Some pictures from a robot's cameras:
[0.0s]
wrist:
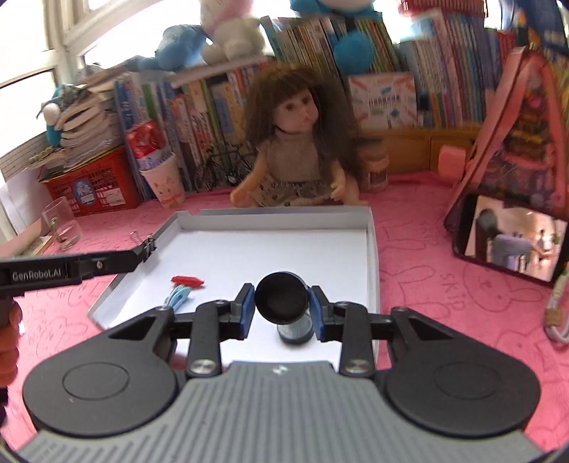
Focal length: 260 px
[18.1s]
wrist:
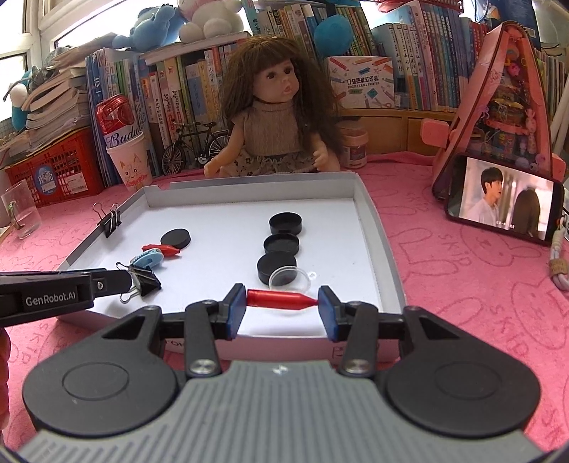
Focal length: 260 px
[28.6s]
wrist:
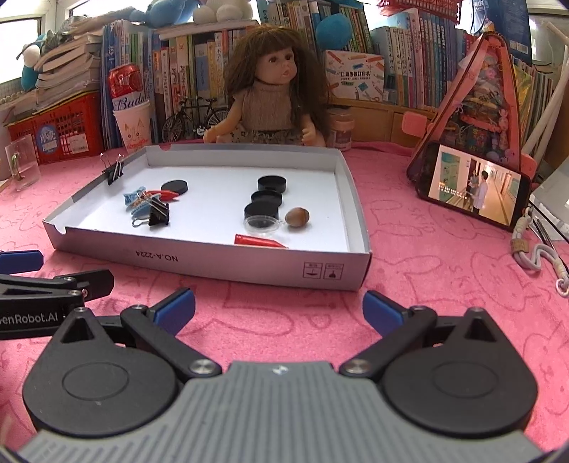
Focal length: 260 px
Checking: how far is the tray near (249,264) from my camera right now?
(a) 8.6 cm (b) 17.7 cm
b
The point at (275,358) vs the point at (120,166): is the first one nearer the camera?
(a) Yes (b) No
a
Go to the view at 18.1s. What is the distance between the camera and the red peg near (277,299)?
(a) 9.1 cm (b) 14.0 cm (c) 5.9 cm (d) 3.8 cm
b
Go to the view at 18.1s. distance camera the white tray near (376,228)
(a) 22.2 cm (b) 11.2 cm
a
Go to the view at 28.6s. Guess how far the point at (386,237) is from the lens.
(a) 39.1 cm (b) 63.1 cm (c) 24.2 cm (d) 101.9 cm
c
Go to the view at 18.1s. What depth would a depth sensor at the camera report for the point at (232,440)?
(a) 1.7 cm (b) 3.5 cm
b
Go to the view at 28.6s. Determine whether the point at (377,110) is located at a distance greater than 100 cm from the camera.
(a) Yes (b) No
b
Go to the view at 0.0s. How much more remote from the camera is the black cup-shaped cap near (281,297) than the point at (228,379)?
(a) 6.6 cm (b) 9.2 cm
b
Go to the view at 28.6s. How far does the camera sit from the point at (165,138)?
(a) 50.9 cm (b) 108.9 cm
a
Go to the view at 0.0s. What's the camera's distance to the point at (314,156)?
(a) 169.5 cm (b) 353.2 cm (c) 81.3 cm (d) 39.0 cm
d
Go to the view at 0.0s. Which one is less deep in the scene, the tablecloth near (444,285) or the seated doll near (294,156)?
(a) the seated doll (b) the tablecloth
b
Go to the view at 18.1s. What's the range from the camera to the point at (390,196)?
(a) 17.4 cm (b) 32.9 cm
b
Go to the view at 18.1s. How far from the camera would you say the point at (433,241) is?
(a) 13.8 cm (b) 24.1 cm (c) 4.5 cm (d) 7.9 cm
b
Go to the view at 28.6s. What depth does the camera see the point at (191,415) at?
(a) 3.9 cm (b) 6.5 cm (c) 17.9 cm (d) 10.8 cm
a
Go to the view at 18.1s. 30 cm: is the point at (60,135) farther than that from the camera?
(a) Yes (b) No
a
